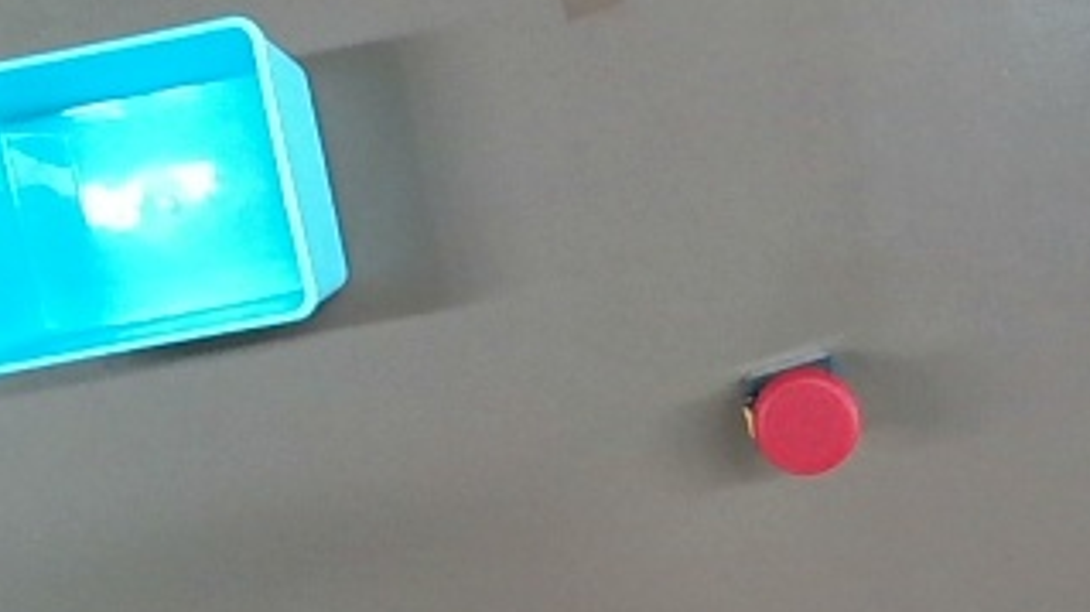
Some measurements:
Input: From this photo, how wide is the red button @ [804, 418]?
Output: My estimate is 4 cm.
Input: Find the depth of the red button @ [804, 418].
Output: Around 48 cm.
